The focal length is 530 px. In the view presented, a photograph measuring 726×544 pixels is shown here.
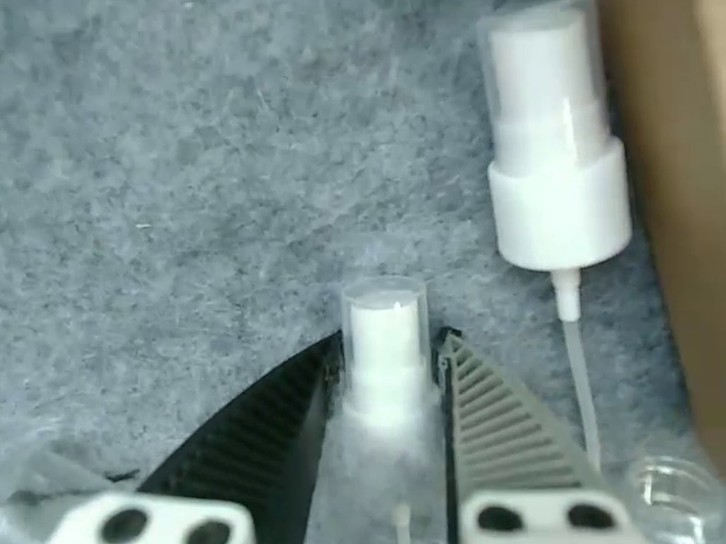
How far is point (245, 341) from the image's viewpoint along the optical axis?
0.112 metres

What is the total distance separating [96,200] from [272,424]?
0.180 ft

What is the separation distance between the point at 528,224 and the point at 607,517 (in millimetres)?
47

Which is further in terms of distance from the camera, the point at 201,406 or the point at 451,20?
the point at 201,406

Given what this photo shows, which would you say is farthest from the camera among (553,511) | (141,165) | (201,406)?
(201,406)

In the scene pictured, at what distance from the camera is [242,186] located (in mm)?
99

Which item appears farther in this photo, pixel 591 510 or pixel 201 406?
pixel 201 406

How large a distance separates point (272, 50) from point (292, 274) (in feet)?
0.135

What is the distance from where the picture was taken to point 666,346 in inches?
4.19

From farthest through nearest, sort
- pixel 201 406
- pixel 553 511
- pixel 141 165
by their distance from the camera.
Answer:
pixel 201 406 → pixel 141 165 → pixel 553 511

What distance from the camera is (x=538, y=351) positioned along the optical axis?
0.355 feet

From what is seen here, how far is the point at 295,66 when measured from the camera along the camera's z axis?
0.294ft

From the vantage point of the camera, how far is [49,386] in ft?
0.399

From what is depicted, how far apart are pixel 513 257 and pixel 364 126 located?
0.117 feet

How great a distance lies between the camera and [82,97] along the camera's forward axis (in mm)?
94

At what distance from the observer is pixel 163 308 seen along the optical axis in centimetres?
11.1

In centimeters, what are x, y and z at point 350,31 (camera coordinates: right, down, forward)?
(-0.2, -3.9, 8.7)

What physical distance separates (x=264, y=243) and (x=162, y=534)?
5.2cm

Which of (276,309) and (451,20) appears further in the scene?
(276,309)

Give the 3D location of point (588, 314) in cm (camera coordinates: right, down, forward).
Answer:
(4.5, 0.8, 10.5)

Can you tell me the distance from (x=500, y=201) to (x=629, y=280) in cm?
3.1

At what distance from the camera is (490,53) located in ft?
0.281

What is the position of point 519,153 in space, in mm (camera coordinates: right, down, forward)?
(26, -20, 89)
